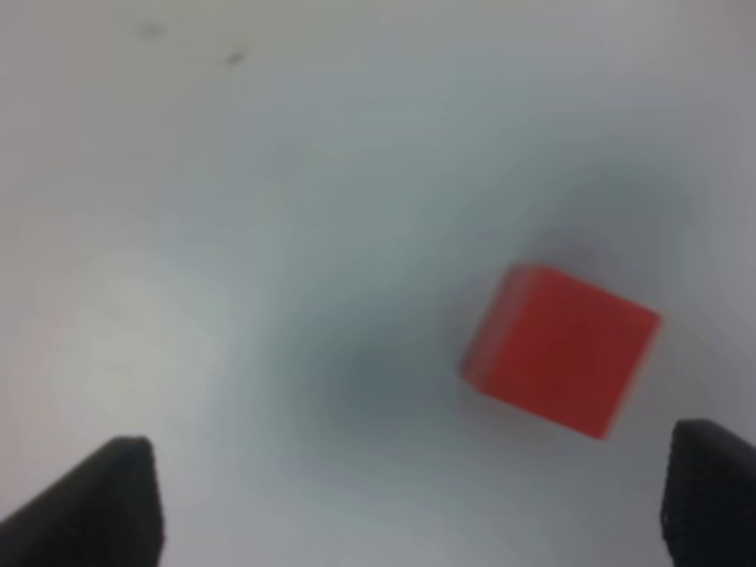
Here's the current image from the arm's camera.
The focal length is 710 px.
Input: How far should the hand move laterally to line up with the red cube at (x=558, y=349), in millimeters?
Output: 50 mm to the right
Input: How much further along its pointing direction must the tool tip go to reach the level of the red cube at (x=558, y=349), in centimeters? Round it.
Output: about 9 cm
